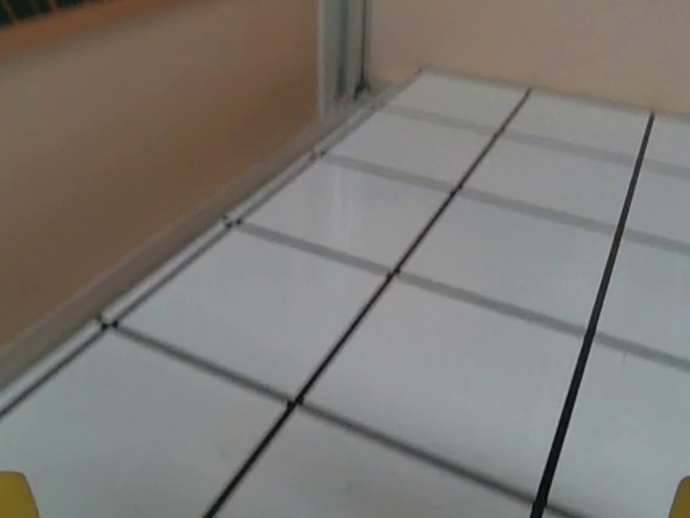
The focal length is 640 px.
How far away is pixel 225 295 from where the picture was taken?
0.313 metres

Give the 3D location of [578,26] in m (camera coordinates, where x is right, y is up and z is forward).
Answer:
(0.187, 0.186, 0.510)

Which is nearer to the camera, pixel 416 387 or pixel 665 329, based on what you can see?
pixel 416 387

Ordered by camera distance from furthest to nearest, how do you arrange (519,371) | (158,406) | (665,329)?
(665,329) → (519,371) → (158,406)

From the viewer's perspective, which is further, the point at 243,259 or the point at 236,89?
the point at 236,89

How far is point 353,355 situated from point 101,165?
0.648 ft

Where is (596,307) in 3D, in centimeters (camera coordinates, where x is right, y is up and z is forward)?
(12.4, -2.4, 31.2)

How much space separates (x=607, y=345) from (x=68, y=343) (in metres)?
0.244

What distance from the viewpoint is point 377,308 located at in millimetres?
307

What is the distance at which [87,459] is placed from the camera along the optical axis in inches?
9.13

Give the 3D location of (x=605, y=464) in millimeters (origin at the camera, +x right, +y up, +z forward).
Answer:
(98, -77, 236)

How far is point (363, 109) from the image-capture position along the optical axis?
1.668ft

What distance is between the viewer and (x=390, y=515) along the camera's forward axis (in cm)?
21.7

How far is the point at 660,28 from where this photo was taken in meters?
0.485

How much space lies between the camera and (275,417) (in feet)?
0.821

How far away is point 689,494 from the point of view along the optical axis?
3.44 inches

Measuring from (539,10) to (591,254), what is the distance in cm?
26.2

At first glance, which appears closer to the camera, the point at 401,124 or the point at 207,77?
the point at 207,77

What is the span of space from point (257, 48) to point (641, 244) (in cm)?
30.6

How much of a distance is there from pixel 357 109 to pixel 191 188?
14.8cm

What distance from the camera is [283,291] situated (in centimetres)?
31.7

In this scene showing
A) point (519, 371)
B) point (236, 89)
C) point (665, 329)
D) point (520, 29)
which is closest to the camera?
point (519, 371)

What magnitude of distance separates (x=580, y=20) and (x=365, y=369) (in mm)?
379
